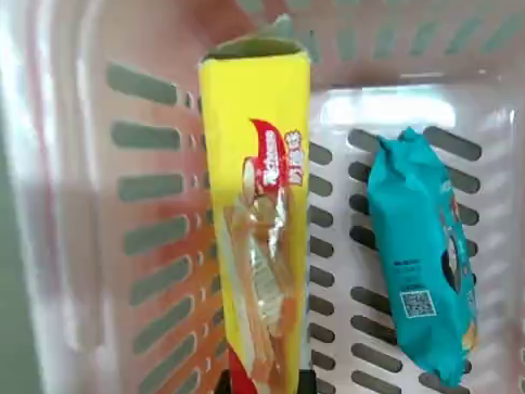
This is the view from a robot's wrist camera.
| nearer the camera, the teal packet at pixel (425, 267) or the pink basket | The pink basket |
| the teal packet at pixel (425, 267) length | 12cm |
